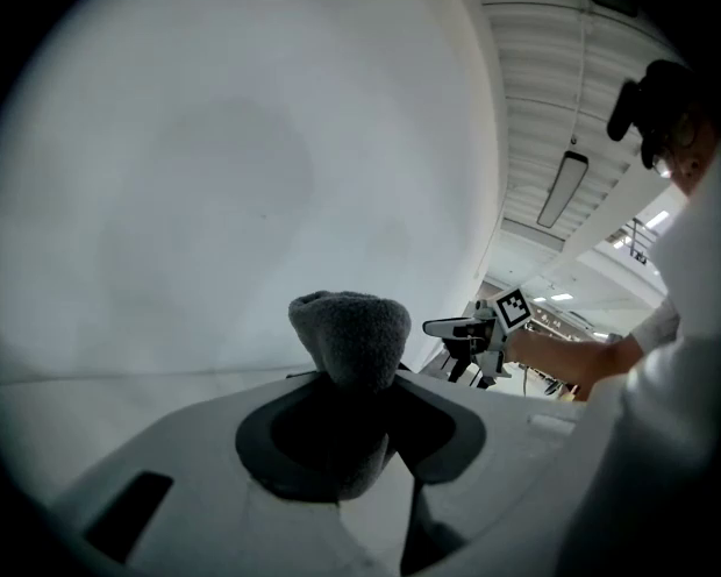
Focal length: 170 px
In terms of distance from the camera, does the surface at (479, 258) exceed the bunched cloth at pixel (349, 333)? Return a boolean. True
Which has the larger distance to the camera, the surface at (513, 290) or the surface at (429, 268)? The surface at (429, 268)
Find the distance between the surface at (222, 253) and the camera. 17.6 cm
